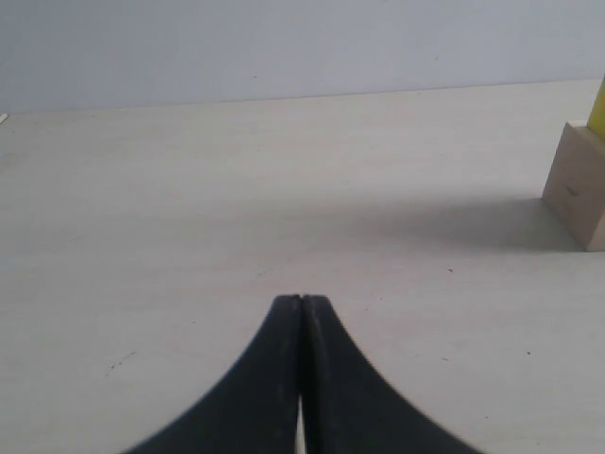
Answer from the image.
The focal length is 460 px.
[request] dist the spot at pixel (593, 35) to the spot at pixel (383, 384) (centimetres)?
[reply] 72.8
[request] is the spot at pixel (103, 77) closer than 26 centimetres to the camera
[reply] No
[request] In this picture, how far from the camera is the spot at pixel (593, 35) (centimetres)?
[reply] 63.9
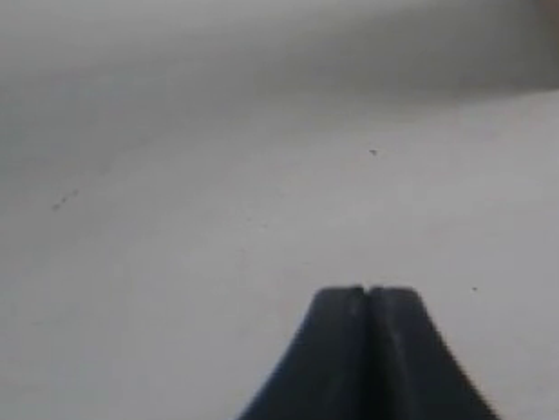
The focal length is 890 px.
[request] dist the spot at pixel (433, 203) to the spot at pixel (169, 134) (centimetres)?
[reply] 13.5
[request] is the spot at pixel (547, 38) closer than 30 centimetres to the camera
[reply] No
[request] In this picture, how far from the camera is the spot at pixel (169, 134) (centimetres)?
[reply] 44.7
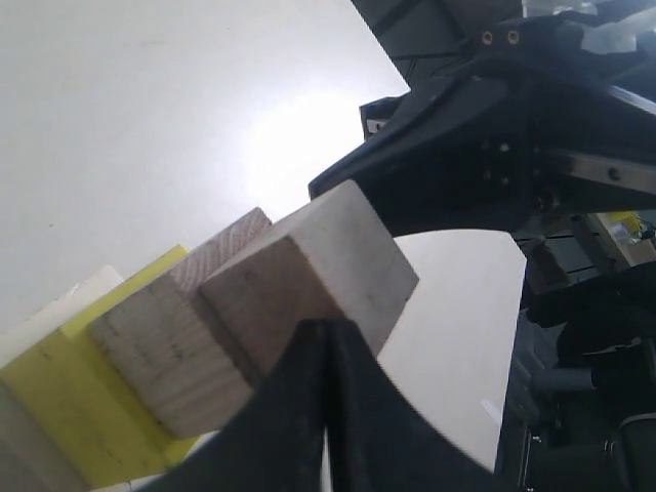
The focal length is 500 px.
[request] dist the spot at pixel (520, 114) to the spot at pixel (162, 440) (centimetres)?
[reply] 16.0
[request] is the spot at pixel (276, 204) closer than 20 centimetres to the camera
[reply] No
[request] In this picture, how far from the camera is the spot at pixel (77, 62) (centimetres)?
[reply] 38.2
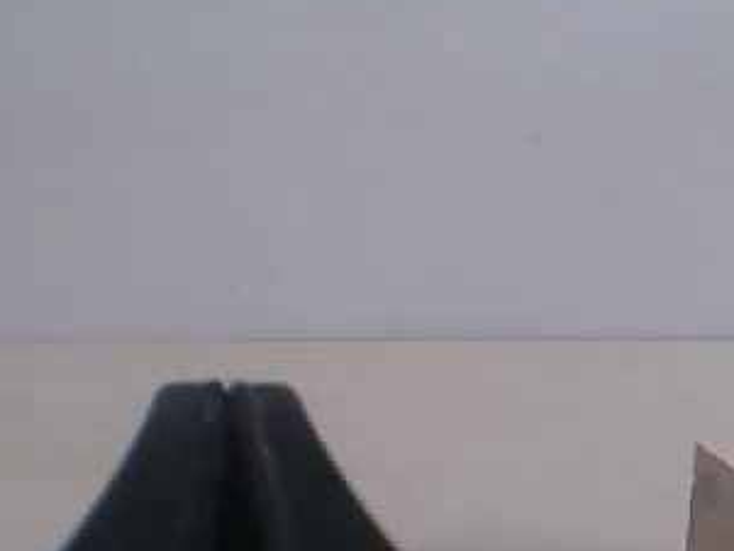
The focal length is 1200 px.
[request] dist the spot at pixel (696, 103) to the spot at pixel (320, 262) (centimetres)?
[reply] 22.3
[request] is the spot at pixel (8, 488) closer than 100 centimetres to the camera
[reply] Yes
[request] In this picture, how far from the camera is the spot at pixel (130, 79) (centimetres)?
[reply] 64.5
